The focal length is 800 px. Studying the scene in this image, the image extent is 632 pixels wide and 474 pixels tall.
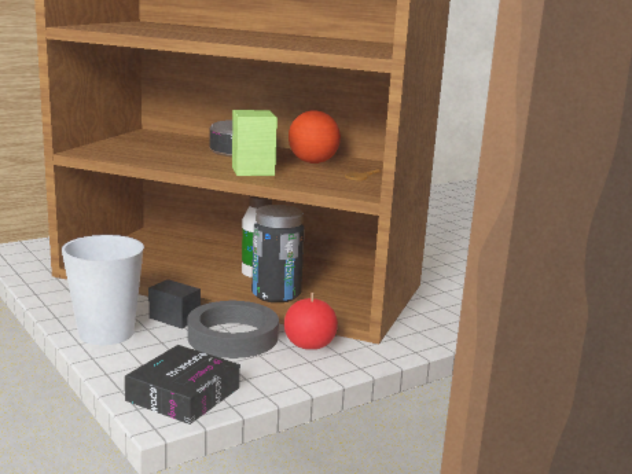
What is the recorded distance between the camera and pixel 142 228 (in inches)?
47.99

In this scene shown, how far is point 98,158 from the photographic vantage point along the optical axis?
3.238 ft

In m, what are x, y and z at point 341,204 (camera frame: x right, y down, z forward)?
(0.028, -0.036, 0.878)

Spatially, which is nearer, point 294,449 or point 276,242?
point 276,242

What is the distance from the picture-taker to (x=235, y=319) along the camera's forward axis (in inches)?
37.06

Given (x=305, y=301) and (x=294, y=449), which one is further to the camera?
(x=294, y=449)

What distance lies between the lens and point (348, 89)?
1.05 meters

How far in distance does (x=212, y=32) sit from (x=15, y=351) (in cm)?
192.7

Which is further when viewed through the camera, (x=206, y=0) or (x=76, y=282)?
(x=206, y=0)

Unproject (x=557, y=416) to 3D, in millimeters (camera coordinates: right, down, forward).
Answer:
(107, 80, 350)

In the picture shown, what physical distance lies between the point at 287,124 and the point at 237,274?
21.7 centimetres

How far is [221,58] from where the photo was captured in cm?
110.1

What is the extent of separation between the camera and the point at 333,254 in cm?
112.6

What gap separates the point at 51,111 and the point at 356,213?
41.5 cm

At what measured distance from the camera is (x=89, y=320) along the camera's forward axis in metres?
0.86

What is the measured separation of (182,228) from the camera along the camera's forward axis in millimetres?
1202

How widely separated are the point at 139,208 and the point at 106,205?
0.09 meters
